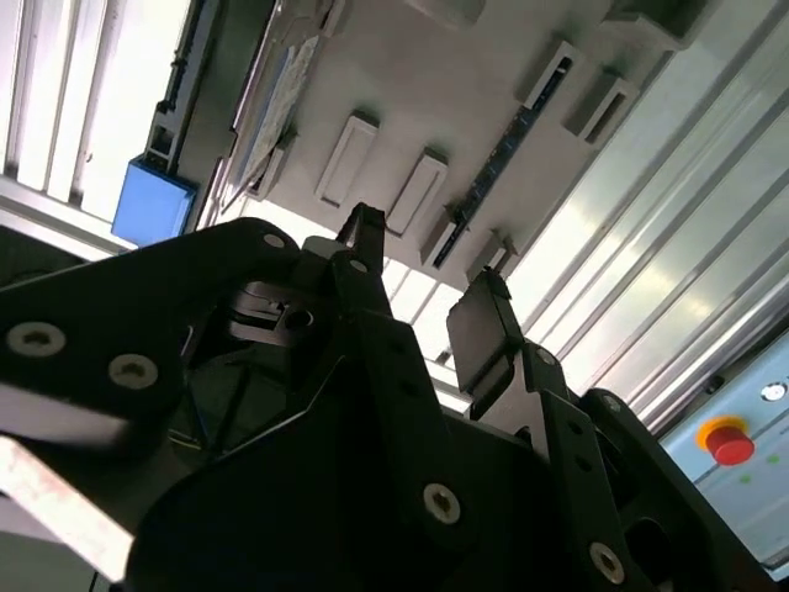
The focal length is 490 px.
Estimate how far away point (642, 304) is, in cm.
35.6
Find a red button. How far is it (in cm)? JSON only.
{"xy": [730, 447], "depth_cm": 35.7}
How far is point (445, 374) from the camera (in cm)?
39.1
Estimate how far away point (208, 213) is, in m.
0.16
